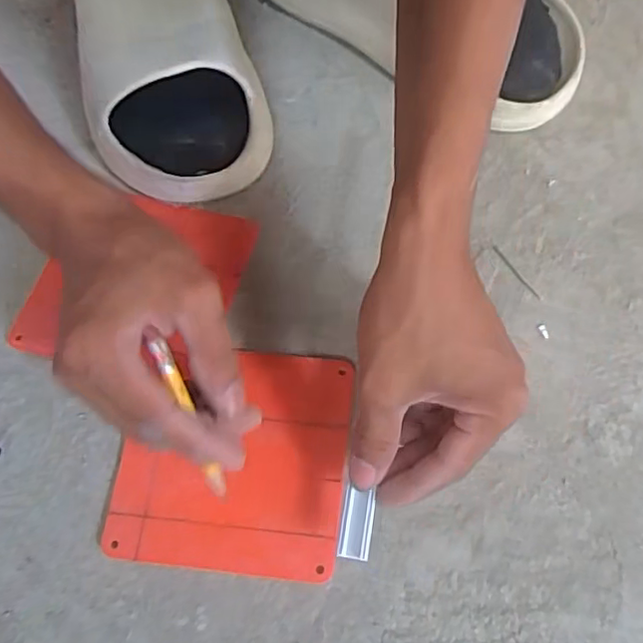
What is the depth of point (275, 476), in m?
0.326
